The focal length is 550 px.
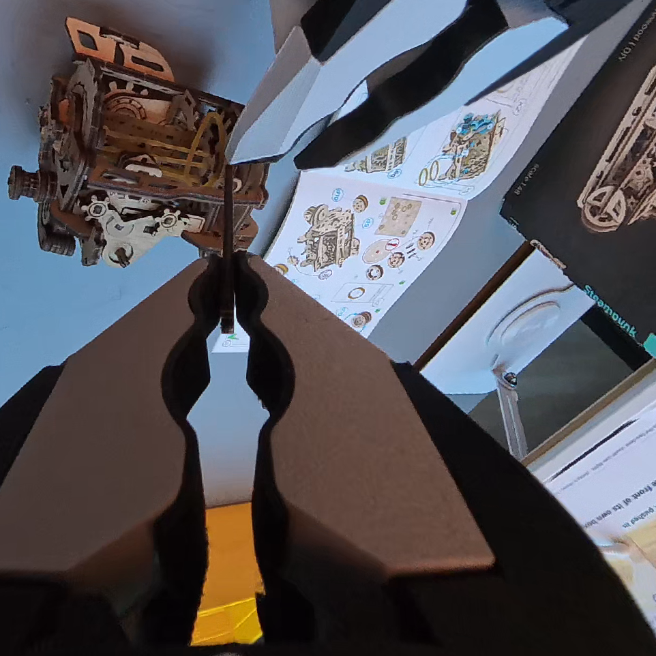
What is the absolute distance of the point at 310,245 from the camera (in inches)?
13.55

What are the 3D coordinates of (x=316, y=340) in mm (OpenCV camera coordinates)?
(-3, 2, 102)

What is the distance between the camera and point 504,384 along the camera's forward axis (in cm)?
61.0

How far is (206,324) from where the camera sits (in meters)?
0.12

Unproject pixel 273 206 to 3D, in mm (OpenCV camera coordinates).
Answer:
(-36, -71, 315)

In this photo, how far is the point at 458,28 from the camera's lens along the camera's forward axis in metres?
0.17

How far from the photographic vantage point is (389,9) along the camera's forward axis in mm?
139

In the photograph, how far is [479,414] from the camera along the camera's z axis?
118.77 inches

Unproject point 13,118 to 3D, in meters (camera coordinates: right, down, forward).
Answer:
(-0.134, -0.089, 0.208)

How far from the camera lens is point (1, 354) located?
297 mm

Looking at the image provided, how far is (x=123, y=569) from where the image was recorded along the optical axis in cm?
6.5

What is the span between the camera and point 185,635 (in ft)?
1.60
